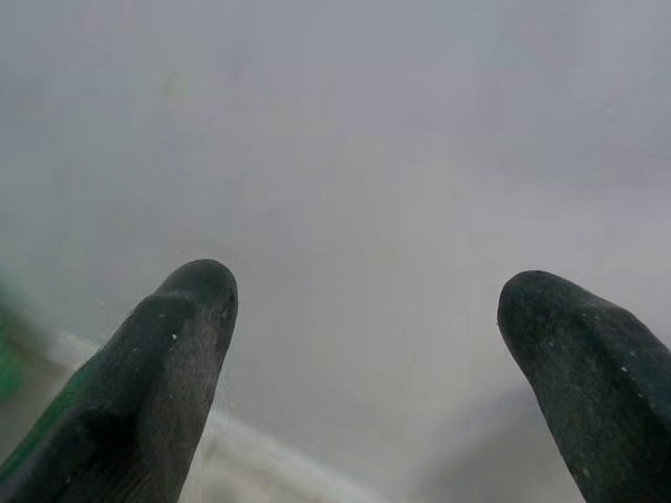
Which one is less deep in the scene, pixel (186,401) or pixel (431,302)? -> Pixel (186,401)
How far into the scene is pixel (175,474), counting from the camera? -> Approx. 2.8 in
I'm trying to figure out if pixel (385,107) or pixel (163,328) is closer to the camera. Which? -> Pixel (163,328)
What's the depth to pixel (338,189)? -> Approx. 13.8 in
how far away is pixel (385,107) from pixel (186,401) -> Approx. 10.3 in
What is the direct line distance between pixel (175,474) and pixel (163,328)? -> Approx. 1.0 in
What's the camera depth reading for pixel (533,70)? -> Approx. 9.6 in
how far is it pixel (431,302) to pixel (533,70) -> Approx. 7.9 in
